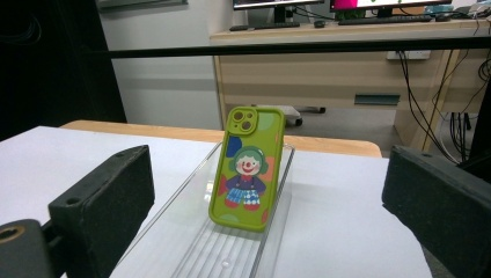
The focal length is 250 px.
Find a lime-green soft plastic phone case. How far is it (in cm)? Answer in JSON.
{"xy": [246, 178], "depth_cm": 29.8}
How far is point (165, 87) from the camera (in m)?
1.702
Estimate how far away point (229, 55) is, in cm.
114.7
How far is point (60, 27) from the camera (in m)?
1.347
